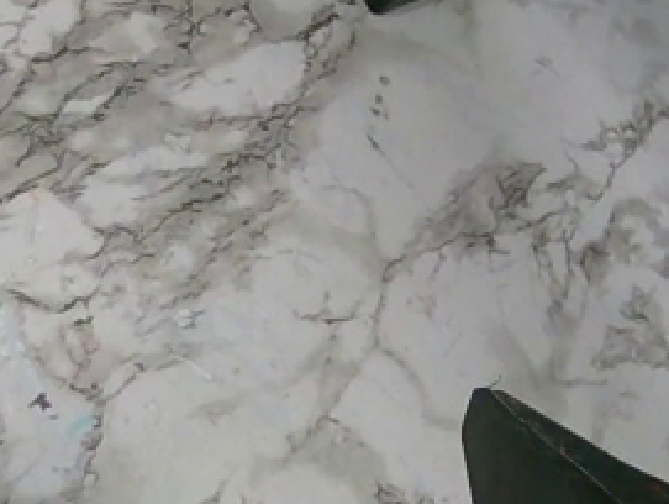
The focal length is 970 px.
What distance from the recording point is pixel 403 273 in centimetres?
40.7

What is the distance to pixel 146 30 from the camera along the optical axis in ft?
1.204

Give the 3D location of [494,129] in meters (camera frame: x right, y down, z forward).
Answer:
(0.076, -0.058, 0.481)

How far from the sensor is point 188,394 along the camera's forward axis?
1.058ft

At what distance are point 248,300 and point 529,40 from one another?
25.4 centimetres

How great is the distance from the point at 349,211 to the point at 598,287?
6.05 inches

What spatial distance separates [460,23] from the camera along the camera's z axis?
0.493 m

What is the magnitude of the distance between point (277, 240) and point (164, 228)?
0.162 ft

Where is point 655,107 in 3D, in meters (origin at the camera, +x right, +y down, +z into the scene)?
(0.182, -0.082, 0.581)

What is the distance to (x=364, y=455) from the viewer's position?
360 mm

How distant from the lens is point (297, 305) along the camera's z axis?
36.5cm

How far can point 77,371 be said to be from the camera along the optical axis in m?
0.300

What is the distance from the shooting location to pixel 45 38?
1.104 ft

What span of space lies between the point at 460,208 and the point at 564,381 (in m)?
0.090

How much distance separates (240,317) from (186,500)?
7.0cm

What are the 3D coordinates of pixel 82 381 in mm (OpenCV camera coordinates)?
(-80, 41, 299)

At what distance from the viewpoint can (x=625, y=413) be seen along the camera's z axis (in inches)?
18.35
